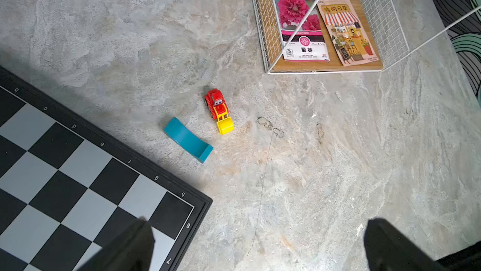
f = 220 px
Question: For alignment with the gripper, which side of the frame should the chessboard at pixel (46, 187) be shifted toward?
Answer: right

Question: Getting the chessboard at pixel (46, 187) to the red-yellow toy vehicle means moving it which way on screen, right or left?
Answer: right

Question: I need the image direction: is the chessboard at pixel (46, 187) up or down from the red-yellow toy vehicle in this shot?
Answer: down

